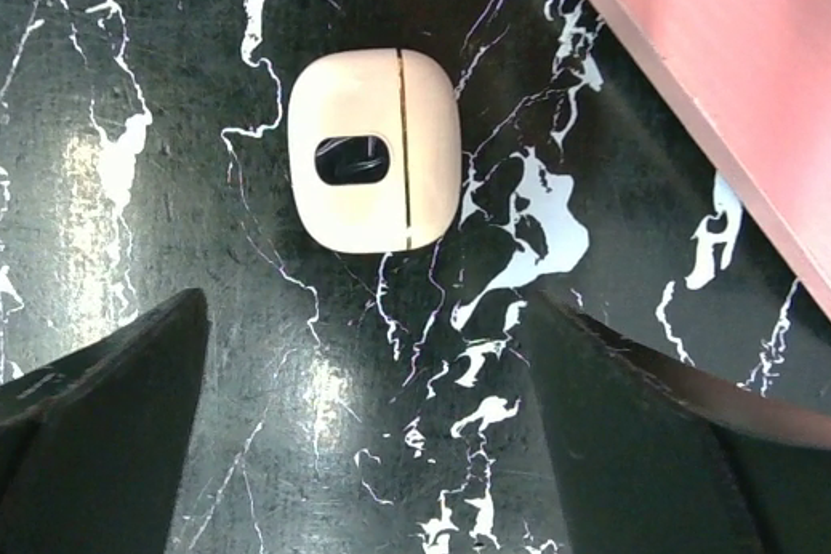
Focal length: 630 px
Q1. How wide must the gripper open to fit around the closed cream charging case?
1. 2.8 cm
2. 4.3 cm
A1. 2

Q2. What is the depth value of the counter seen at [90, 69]?
1. 17.4 cm
2. 10.1 cm
A2. 1

Q3. depth of the closed cream charging case
1. 5.5 cm
2. 9.3 cm
3. 15.7 cm
A3. 3

Q4. Distance from the closed cream charging case seen at [375, 151] to the counter?
1. 8.5 cm
2. 4.8 cm
A4. 1

